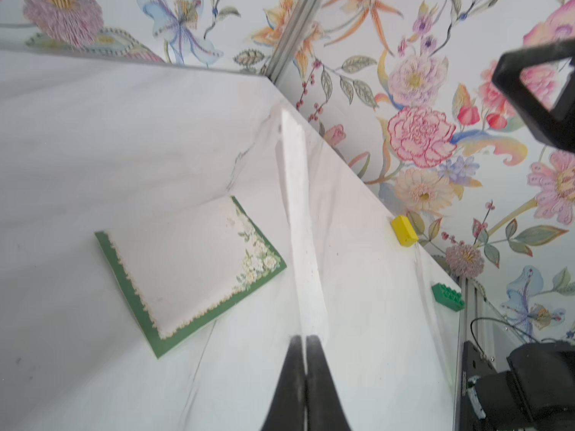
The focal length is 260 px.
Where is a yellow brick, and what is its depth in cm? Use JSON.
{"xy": [404, 231], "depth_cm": 56.8}
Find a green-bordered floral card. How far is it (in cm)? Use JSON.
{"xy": [190, 269], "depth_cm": 27.5}
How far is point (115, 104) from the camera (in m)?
0.352
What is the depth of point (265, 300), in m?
0.304
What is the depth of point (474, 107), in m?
0.552
